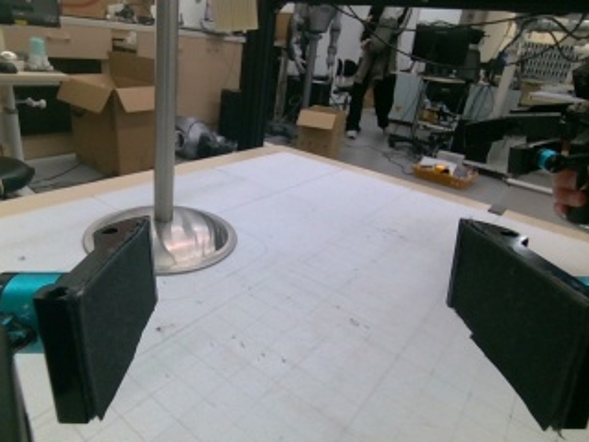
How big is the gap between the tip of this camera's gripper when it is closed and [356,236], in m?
0.349

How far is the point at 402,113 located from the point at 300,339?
4026mm

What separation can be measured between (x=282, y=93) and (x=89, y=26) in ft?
6.039

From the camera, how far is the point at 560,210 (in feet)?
1.357

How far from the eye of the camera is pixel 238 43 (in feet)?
10.438

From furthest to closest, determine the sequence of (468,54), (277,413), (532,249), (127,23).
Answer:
(468,54), (127,23), (532,249), (277,413)

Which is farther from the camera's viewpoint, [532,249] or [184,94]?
[184,94]

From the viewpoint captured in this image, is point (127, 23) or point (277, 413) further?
point (127, 23)

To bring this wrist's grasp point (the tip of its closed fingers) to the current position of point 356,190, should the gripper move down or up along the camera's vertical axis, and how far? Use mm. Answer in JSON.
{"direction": "up", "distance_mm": 52}

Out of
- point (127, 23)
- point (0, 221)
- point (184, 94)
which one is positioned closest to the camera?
point (0, 221)

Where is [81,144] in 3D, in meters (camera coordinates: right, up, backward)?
(-1.216, 0.438, -2.178)

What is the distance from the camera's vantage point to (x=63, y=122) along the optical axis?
217.5 centimetres

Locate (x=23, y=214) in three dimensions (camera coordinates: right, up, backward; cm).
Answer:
(-28.4, 0.7, -39.2)

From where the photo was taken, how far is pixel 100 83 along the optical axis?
6.502ft

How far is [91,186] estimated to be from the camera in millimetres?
484

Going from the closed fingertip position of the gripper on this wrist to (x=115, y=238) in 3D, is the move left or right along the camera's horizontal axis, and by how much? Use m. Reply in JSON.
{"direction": "left", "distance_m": 0.040}

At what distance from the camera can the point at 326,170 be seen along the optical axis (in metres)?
0.686

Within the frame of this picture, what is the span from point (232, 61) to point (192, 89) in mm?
503

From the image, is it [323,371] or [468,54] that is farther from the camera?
[468,54]

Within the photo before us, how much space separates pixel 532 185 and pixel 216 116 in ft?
8.238

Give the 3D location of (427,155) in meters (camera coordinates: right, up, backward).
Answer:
(1.143, 0.565, -3.538)

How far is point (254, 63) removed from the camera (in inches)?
56.63

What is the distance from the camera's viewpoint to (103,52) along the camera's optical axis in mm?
2240

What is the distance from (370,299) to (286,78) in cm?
354.2

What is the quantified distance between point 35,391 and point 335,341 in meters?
0.189

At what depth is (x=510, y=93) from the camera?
10.747 feet

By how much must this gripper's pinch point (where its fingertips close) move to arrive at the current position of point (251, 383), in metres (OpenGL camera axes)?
(-0.028, -0.092, -0.126)
